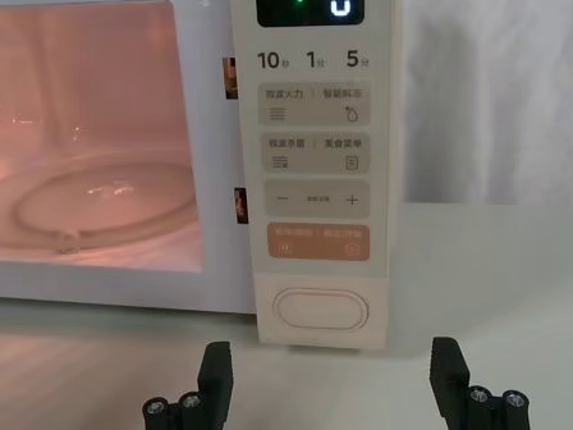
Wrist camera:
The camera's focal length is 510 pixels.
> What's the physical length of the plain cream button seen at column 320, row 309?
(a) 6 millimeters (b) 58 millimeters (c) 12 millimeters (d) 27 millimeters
(b)
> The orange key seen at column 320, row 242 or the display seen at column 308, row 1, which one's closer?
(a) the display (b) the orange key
(a)
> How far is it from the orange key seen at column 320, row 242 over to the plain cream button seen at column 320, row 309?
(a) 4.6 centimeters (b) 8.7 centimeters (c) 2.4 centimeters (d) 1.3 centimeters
(a)
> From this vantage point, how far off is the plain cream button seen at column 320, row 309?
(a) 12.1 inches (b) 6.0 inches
(a)
